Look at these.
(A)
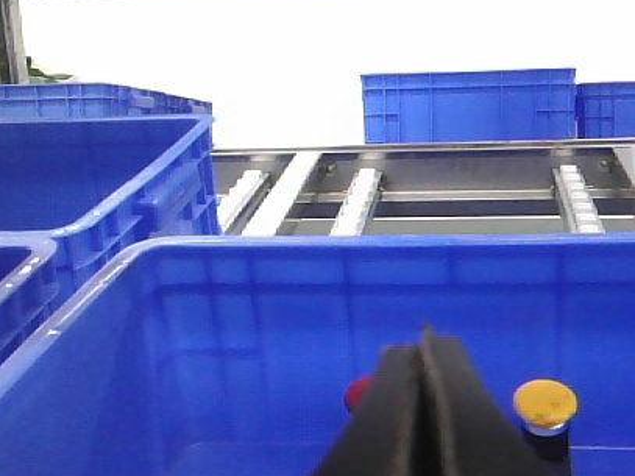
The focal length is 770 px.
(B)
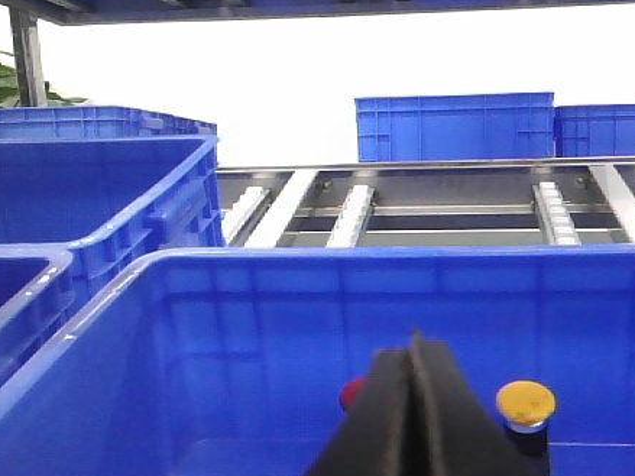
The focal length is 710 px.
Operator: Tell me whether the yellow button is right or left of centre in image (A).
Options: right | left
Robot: right
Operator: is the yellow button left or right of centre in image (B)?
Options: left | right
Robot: right
